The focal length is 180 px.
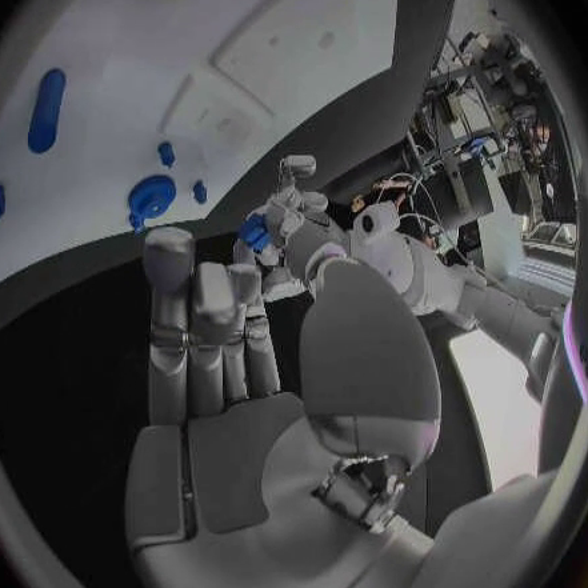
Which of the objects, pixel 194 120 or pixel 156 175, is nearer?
pixel 194 120

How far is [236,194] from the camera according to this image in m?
0.34

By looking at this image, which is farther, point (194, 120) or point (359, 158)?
point (359, 158)

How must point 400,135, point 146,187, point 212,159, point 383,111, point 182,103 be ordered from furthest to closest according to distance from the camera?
point 400,135, point 383,111, point 212,159, point 146,187, point 182,103

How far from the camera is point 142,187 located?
0.14 meters

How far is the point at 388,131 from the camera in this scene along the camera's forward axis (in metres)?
0.36

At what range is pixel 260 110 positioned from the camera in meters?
0.15

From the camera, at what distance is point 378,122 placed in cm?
30.2

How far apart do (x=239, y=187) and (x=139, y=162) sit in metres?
0.21

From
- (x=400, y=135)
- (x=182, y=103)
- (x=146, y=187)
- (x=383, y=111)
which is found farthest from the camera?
(x=400, y=135)

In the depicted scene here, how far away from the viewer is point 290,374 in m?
1.26

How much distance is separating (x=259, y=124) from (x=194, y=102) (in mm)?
92

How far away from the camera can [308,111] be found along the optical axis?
0.19 metres

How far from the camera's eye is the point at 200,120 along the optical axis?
118mm

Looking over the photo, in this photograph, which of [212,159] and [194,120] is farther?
[212,159]

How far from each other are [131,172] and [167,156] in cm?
4.5

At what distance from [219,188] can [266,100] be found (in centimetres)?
16.5

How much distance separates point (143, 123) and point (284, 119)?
0.534 ft

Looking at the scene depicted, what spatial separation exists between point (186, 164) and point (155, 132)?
0.06 meters

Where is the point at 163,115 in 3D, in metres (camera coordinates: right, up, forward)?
(-0.104, 0.118, 0.094)

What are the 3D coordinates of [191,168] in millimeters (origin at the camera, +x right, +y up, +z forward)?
(-124, 124, 178)

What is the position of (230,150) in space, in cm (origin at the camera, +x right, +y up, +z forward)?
(-7.8, 14.6, 19.0)

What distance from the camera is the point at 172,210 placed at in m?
0.23
